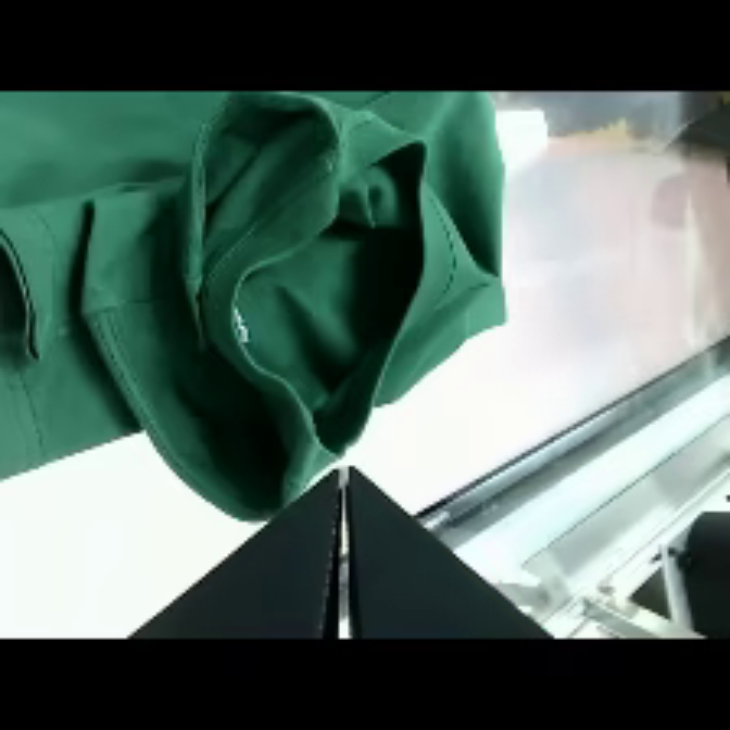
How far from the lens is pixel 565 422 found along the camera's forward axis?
2.064 ft

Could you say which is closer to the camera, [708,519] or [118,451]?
[118,451]

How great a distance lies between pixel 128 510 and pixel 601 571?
0.419 m

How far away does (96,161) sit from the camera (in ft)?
1.188

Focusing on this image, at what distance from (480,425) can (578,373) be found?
13.0 cm

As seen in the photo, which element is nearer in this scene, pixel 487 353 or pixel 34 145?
pixel 34 145

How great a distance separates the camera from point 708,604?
0.696 metres

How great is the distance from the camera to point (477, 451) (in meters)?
0.557

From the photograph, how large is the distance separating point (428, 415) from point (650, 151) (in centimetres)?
37.9

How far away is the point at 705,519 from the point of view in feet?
2.376

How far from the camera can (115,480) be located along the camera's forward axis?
0.379m

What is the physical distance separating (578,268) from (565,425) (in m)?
0.129

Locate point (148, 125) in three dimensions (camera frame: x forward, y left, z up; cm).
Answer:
(38.3, 9.4, 12.4)

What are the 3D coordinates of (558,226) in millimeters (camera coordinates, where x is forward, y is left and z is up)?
(623, -174, 121)

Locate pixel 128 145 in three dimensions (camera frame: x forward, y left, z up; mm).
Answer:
(374, 101, 112)

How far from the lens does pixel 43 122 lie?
349 millimetres

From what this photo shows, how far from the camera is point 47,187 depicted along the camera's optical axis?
1.139 ft

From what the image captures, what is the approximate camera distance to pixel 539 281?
1.987 feet

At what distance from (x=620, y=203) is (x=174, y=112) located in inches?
17.36

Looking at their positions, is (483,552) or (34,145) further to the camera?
(483,552)

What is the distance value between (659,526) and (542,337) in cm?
23.0
